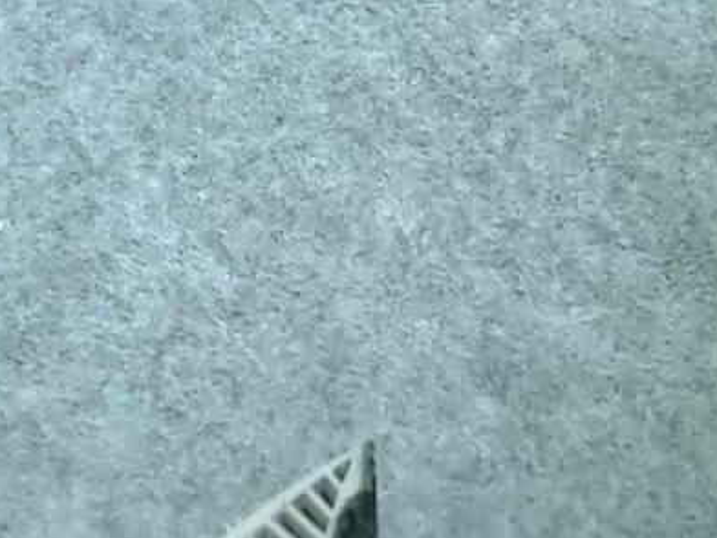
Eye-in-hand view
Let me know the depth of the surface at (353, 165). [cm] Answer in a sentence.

The picture puts the surface at (353, 165) at a depth of 20.0 cm.

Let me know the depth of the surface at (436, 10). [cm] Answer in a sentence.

The picture puts the surface at (436, 10) at a depth of 21.9 cm.

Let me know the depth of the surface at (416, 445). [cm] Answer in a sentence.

The picture puts the surface at (416, 445) at a depth of 17.4 cm.

